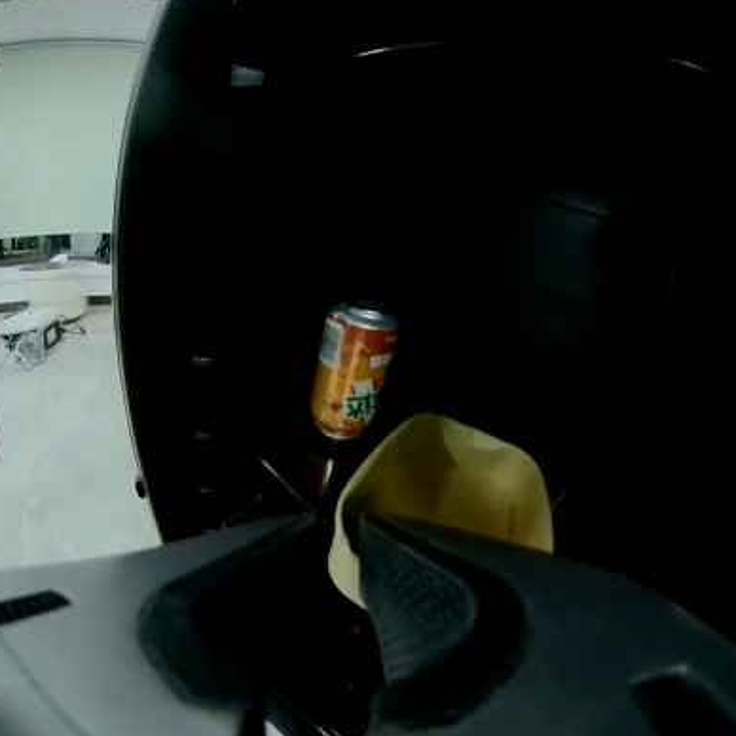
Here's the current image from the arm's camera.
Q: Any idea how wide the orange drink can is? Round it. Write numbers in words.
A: Six centimetres
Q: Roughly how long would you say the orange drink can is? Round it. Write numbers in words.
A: Twelve centimetres
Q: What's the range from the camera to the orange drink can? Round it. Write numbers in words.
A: Twenty-two centimetres
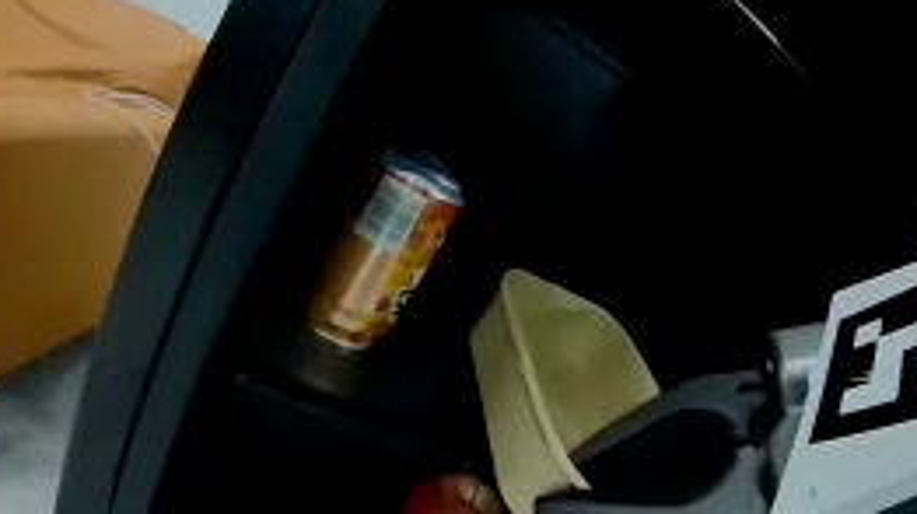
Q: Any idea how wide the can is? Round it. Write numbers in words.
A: Five centimetres
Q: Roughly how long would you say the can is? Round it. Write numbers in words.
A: Twelve centimetres
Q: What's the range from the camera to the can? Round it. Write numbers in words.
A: Twenty-nine centimetres
